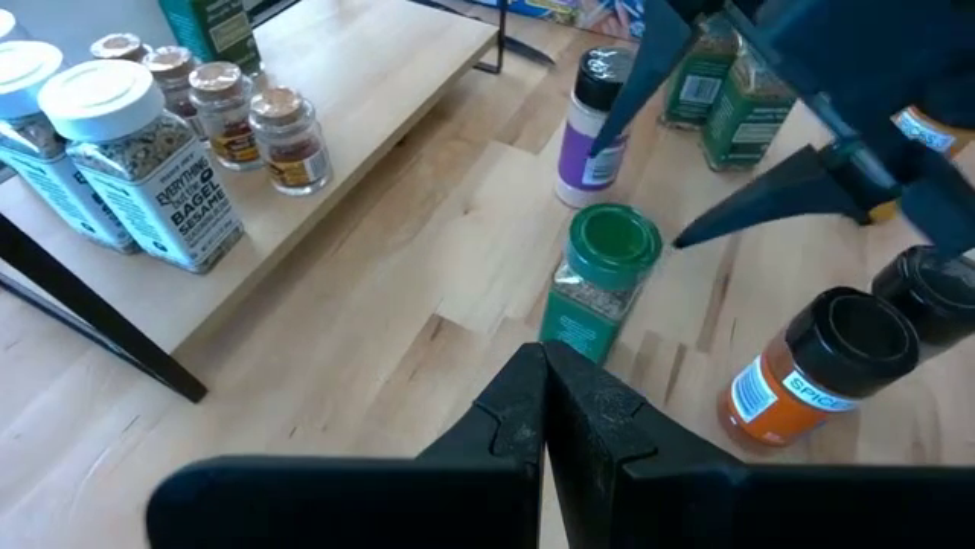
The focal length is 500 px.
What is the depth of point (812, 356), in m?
0.21
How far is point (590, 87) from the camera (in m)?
0.31
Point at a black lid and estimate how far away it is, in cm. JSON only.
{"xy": [850, 337], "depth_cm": 20.7}
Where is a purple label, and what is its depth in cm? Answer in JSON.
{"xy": [587, 174], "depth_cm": 36.5}
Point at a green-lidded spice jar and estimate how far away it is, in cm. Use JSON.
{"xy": [756, 98], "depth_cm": 36.7}
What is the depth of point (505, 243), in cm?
36.9
